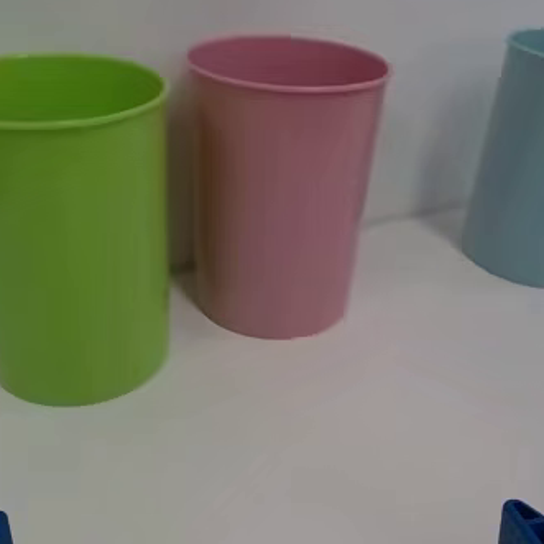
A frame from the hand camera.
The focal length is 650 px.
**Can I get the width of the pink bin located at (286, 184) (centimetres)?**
Roughly 14.6 cm.

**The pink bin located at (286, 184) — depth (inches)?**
I'd say 19.5 in.

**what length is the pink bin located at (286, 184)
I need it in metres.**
I'd say 0.267 m.

